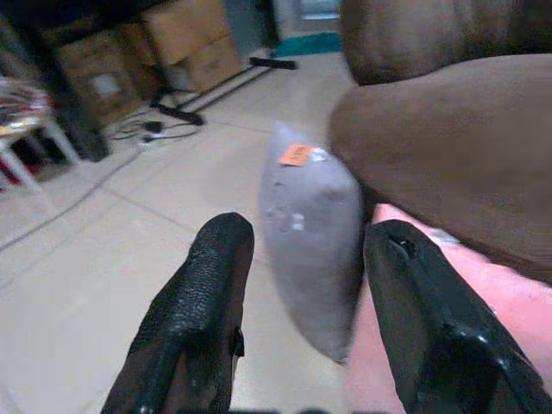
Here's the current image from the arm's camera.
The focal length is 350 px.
Looking at pixel (431, 69) and the grey pillow at pixel (312, 234), the one further back is pixel (431, 69).
The distance between the lens and pixel (295, 319) is 70 centimetres.
In camera coordinates, pixel (462, 34) has a depth of 70 centimetres.
As far as I can tell, pixel (405, 146) is 51 centimetres from the camera.
Comparing pixel (265, 233) and pixel (435, 119), the smaller distance from the camera belongs to pixel (435, 119).
The range from the camera to pixel (316, 155) is 53 centimetres.
The Euclidean distance from pixel (316, 155) to the grey pillow at pixel (312, 234) measures 12 centimetres.
